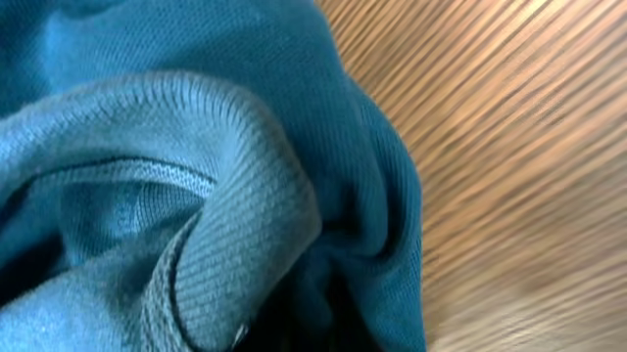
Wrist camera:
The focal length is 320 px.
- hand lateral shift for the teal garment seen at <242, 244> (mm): left by 13
